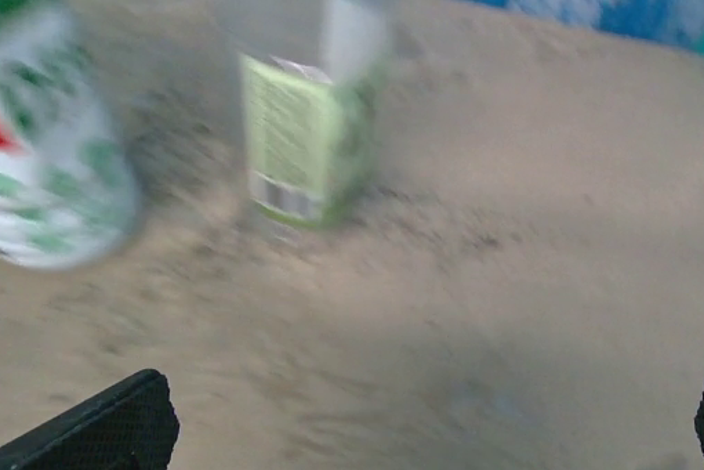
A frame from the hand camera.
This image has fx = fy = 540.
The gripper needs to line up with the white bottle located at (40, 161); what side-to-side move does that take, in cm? left 14.9
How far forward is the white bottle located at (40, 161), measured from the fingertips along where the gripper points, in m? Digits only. 0.117
